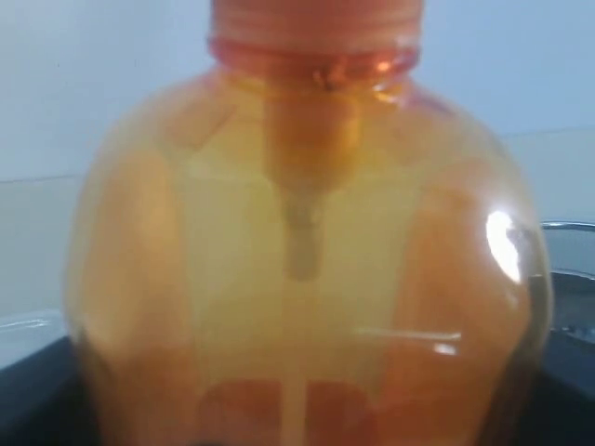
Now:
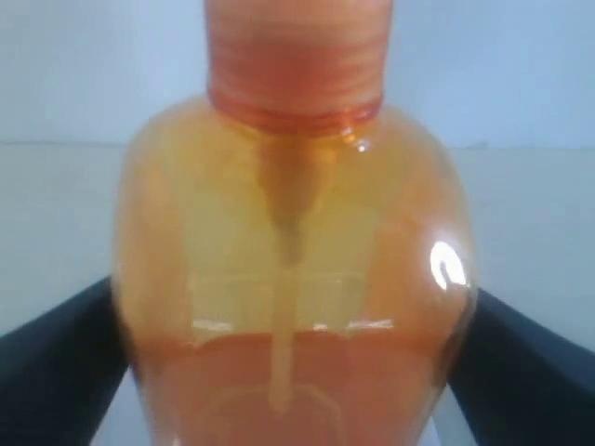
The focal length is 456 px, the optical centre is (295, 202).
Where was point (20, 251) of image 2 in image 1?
out of view
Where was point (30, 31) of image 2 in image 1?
out of view
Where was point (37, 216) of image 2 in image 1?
out of view
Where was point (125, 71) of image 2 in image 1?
out of view
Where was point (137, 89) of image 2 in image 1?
out of view
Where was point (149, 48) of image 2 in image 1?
out of view
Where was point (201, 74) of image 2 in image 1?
out of view
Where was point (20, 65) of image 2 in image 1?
out of view
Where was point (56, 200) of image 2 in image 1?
out of view
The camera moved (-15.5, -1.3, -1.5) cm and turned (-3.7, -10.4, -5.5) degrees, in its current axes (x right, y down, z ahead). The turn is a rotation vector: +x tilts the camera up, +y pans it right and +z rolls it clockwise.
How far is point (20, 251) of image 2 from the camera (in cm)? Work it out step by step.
In image 1: out of view, so can't triangulate
Estimated depth ≈ 37.9 cm
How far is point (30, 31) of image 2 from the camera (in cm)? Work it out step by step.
In image 1: out of view, so can't triangulate
Estimated depth ≈ 43.9 cm
